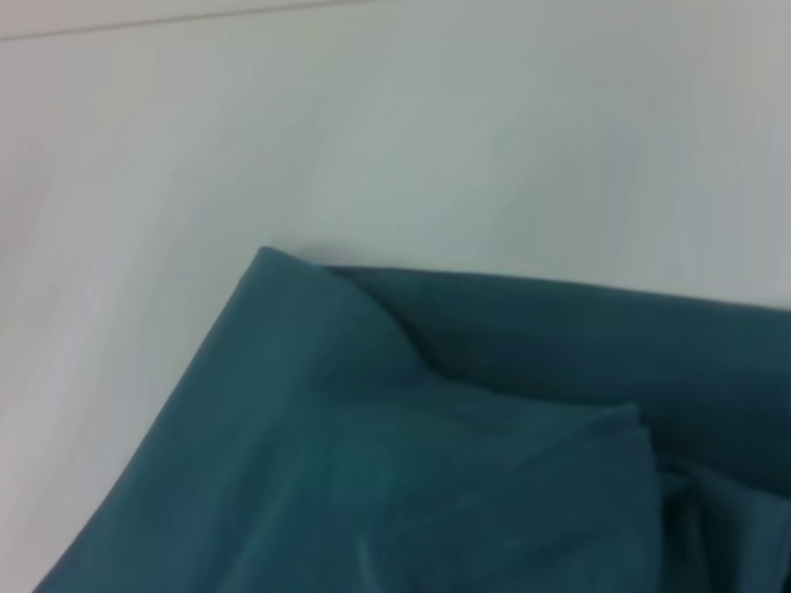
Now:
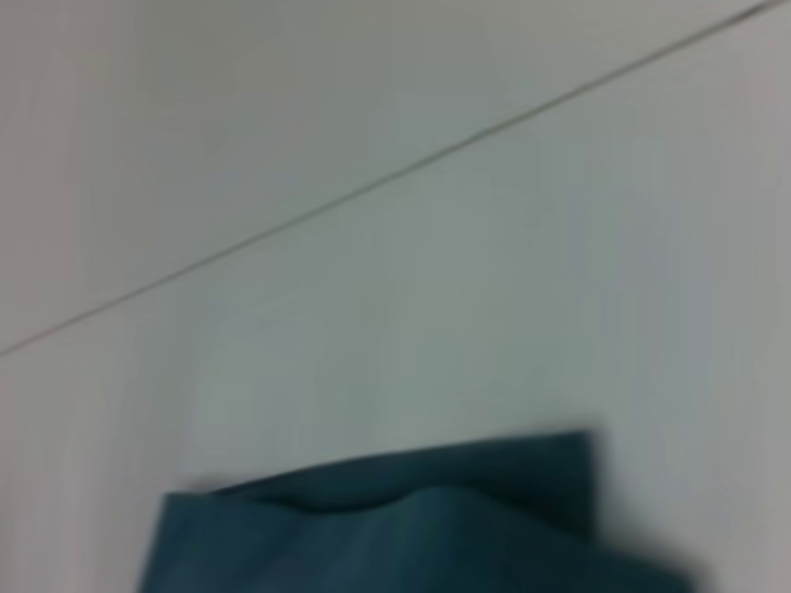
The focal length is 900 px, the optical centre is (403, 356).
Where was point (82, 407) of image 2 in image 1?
[170, 120]
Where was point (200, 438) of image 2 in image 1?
[329, 198]
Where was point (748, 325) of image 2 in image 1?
out of view
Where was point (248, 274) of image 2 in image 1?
[451, 26]
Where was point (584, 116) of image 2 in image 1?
out of view
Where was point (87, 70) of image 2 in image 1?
out of view
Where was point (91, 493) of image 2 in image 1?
[157, 220]
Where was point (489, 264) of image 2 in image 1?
out of view
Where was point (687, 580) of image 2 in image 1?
out of view
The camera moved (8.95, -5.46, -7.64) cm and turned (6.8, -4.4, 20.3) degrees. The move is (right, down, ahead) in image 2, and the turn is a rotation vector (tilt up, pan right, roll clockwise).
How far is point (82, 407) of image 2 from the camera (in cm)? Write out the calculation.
In image 1: (170, 120)
Lens distortion: small
Corrected for the turn = (170, 120) rotated by (-6.8, 4.4, -20.3) degrees = (199, 312)
Parallax in x = 199 − 82 = 117 px
Pixels from centre = 199 − 403 = -204 px
Depth = (focal length × move right − pixels from centre × move ahead) ÷ parallax = (900 × 8.95 − (-204) × (-7.64)) ÷ 117 = (8055 − 1558.56) ÷ 117 = 6496.44 ÷ 117 = 55.5 cm
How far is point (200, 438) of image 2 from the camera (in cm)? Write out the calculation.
In image 1: (329, 198)
Lens distortion: small
Corrected for the turn = (329, 198) rotated by (-6.8, 4.4, -20.3) degrees = (367, 327)
Parallax in x = 367 − 200 = 167 px
Pixels from centre = 367 − 403 = -36 px
Depth = (focal length × move right − pixels from centre × move ahead) ÷ parallax = (900 × 8.95 − (-36) × (-7.64)) ÷ 167 = (8055 − 275.04) ÷ 167 = 7779.96 ÷ 167 = 46.6 cm
